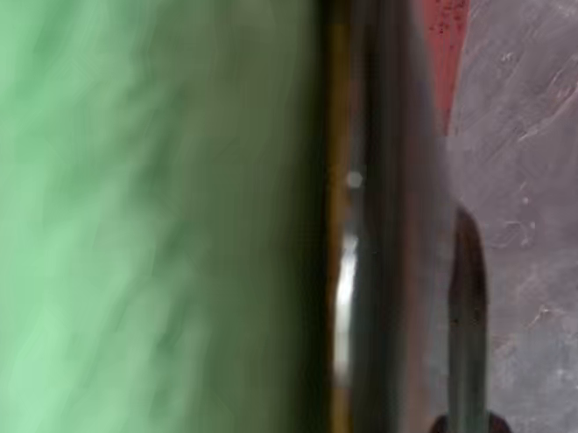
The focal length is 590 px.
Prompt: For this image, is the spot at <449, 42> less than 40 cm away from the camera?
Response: No

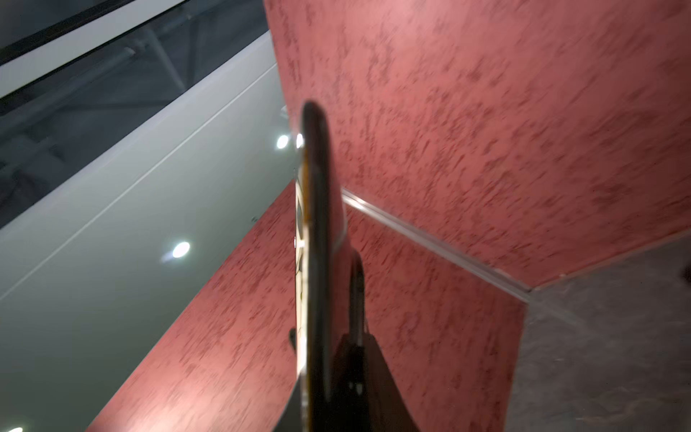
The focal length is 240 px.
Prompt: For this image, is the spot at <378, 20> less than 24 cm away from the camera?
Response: No

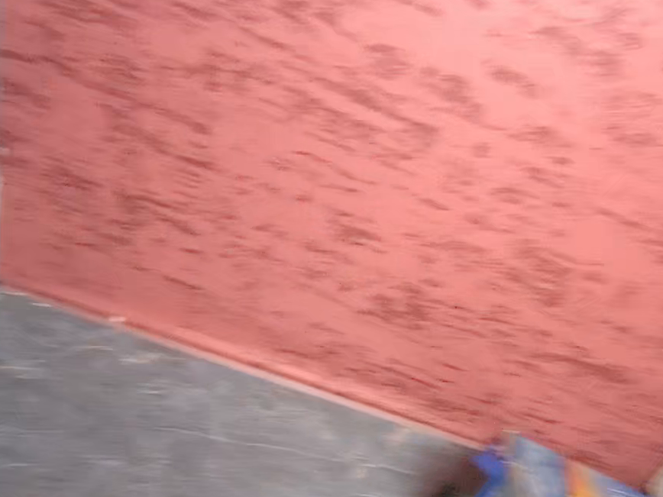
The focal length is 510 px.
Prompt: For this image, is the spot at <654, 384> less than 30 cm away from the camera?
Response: No

